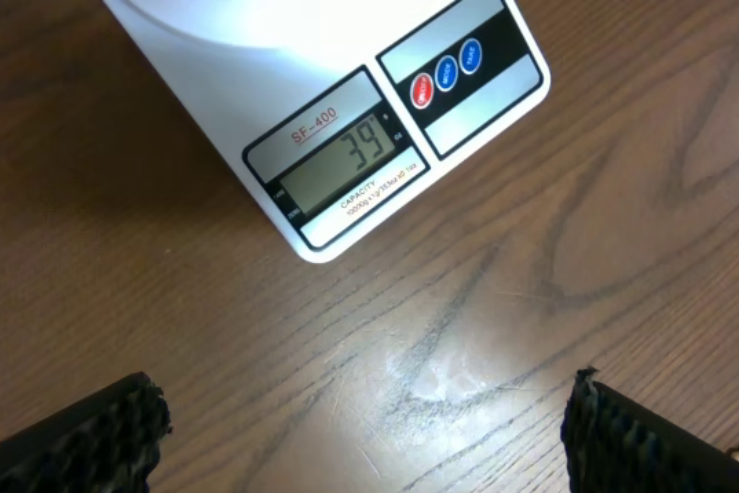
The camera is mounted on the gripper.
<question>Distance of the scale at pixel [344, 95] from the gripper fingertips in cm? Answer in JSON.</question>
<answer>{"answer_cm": 14.3}</answer>
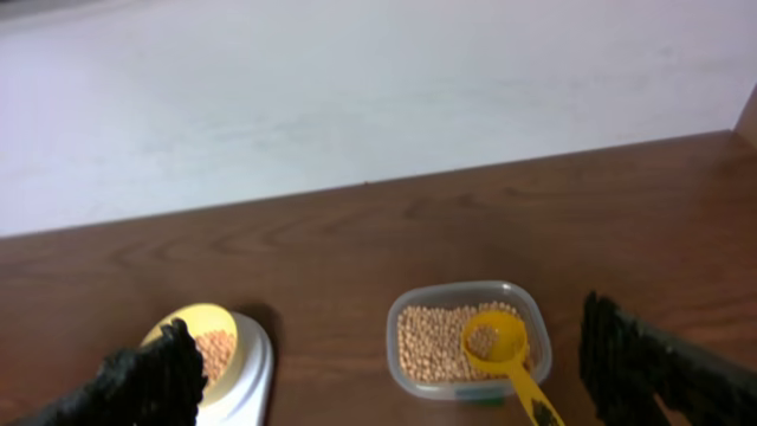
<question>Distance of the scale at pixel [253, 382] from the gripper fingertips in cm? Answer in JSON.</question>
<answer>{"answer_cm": 39.7}</answer>
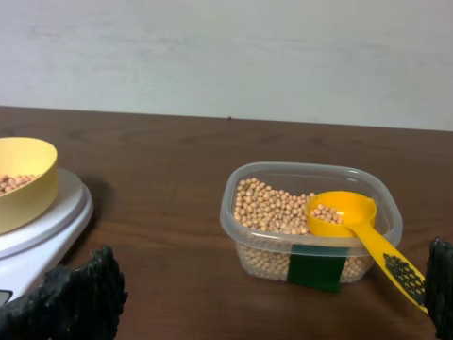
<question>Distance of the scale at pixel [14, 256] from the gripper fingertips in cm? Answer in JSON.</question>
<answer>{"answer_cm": 28.3}</answer>
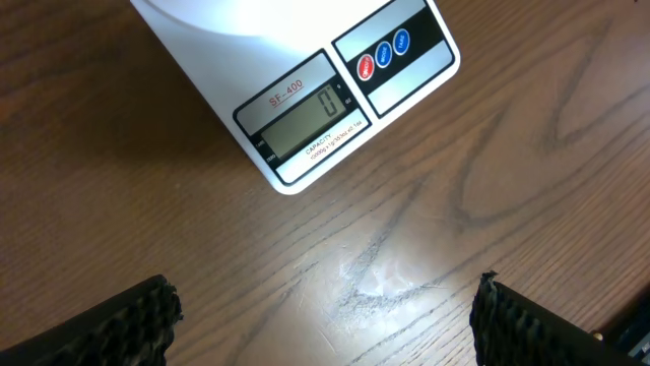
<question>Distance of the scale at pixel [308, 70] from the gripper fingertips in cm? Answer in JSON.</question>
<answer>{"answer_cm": 14.2}</answer>
